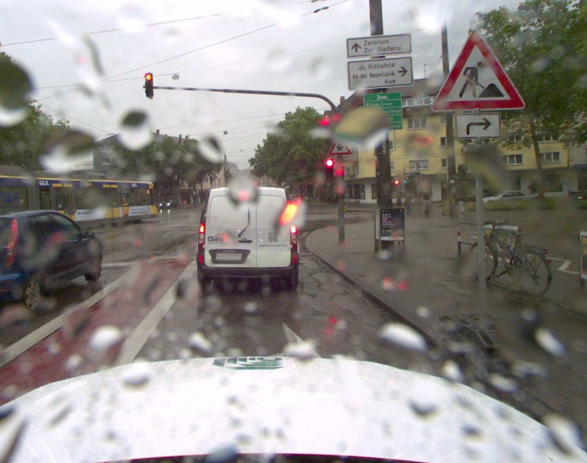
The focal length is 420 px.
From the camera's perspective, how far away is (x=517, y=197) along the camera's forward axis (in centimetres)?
3688

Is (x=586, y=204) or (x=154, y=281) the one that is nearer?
(x=154, y=281)

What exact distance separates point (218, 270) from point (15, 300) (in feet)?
9.61

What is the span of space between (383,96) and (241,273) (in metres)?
7.15

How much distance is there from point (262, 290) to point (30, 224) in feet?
11.9

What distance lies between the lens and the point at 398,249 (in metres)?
12.5

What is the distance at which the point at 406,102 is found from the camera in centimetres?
1162

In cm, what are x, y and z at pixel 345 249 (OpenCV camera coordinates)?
(145, 50, 1275)

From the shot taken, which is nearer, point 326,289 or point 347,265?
point 326,289

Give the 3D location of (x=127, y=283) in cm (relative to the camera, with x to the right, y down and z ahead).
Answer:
(-311, 95, 760)

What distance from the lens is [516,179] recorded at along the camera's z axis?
60.4 meters

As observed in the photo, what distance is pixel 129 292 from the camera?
679 centimetres

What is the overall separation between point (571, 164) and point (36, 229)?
61807 mm

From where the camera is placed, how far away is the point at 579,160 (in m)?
54.5

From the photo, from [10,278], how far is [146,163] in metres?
73.8

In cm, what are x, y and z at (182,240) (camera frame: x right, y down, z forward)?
(-187, 15, 687)

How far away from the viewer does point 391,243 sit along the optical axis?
12.1m

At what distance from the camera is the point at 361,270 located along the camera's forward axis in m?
8.87

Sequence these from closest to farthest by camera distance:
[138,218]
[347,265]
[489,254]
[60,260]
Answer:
1. [60,260]
2. [489,254]
3. [347,265]
4. [138,218]

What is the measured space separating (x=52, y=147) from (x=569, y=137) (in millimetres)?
73064

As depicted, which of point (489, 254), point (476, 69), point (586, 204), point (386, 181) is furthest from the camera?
point (586, 204)

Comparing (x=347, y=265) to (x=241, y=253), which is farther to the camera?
(x=347, y=265)

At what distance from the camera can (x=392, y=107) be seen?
38.2 feet
